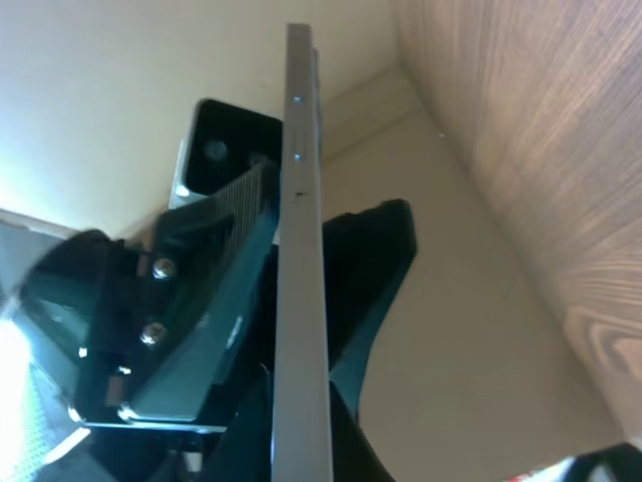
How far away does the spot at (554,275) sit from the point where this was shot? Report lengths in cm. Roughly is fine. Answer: About 64 centimeters
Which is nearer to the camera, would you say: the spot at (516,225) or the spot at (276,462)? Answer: The spot at (276,462)
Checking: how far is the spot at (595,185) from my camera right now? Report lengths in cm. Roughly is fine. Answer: About 40 centimeters
